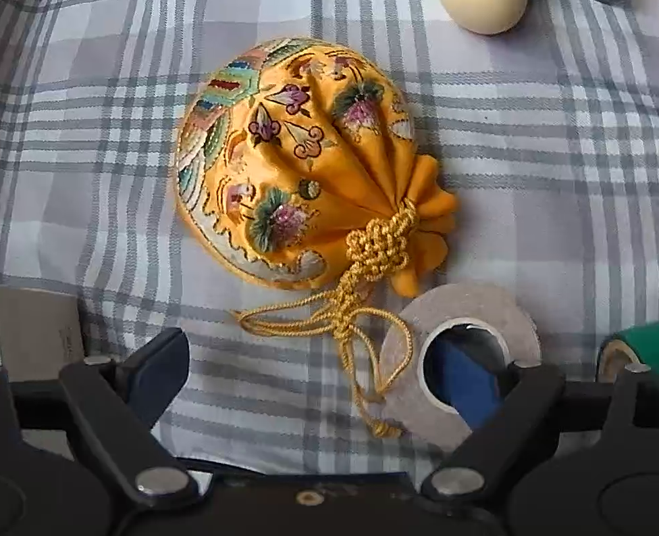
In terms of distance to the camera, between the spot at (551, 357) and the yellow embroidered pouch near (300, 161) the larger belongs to the spot at (551, 357).
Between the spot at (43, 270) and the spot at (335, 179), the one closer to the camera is the spot at (335, 179).
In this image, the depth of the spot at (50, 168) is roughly 8.0 in.
